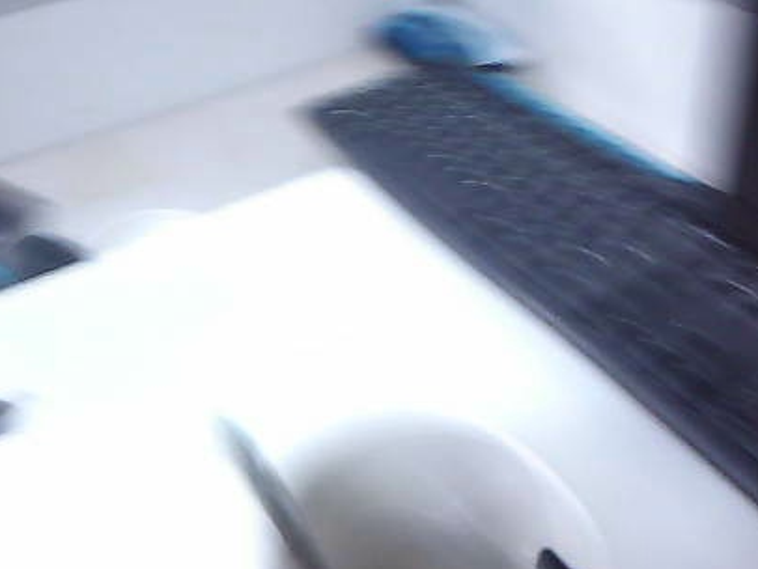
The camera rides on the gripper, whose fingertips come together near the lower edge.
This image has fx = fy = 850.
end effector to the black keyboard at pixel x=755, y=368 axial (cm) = 22.9
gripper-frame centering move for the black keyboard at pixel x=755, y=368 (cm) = 20.1 to the right / 16.3 down
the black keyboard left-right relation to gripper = right
